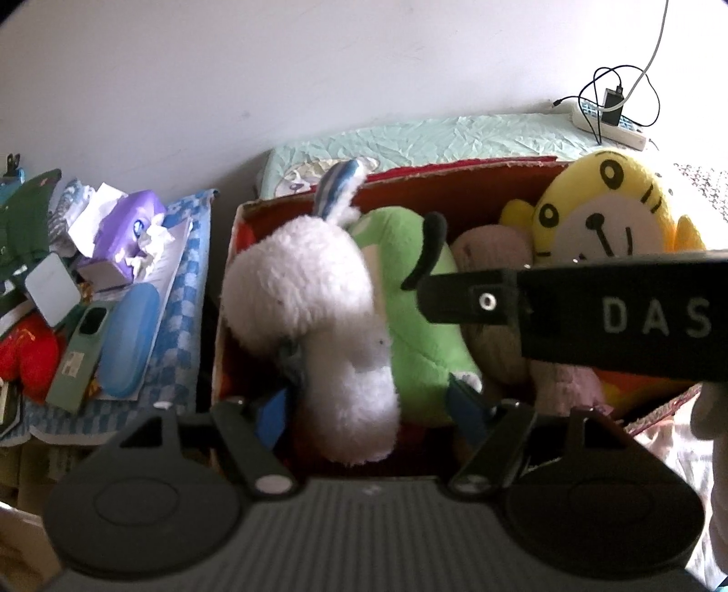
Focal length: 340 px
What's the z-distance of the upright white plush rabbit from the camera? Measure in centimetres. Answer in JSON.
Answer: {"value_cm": 13.2}
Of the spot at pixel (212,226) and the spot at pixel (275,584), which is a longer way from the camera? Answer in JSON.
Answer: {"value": "spot at pixel (212,226)"}
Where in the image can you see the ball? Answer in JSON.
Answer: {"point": null}
